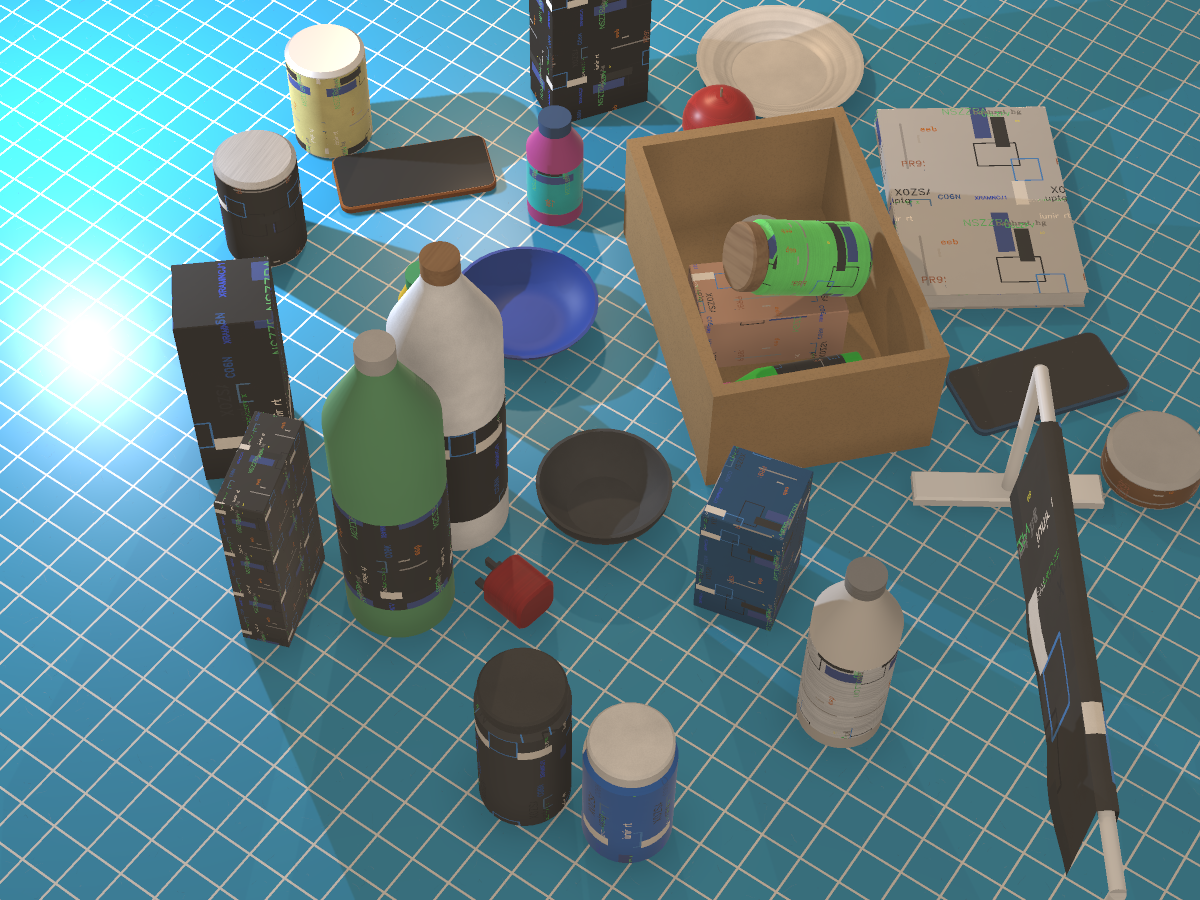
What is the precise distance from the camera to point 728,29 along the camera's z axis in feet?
6.962

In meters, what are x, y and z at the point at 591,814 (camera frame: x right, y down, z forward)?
(-0.006, 0.266, 1.542)

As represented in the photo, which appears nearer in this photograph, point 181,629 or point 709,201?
point 181,629

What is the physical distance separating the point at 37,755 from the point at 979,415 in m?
0.833

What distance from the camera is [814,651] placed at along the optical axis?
156.8 cm

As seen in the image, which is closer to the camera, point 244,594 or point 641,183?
point 244,594

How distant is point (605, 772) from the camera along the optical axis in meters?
1.482

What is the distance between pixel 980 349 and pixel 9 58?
99.7 centimetres

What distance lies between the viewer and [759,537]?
1613 mm

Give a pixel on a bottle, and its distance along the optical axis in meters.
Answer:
[389, 491], 1.541 meters

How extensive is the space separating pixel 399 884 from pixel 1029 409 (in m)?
0.620

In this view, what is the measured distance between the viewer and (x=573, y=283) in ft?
6.265

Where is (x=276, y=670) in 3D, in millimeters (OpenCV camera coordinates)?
(-257, 175, 1678)

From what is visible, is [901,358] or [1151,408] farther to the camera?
[1151,408]

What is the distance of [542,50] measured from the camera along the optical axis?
2.006 meters

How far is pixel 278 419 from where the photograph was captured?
1.598m

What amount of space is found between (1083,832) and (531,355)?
0.666 metres

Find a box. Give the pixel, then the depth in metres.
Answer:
(228, 352), 1.665 metres

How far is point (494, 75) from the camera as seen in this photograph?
209.8cm
